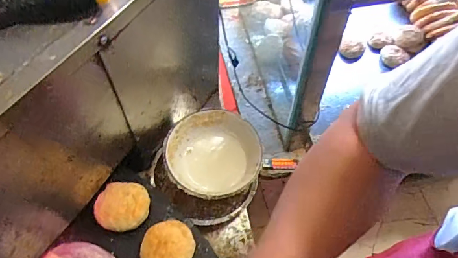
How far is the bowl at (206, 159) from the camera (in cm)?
59.3
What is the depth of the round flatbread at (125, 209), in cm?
52.0
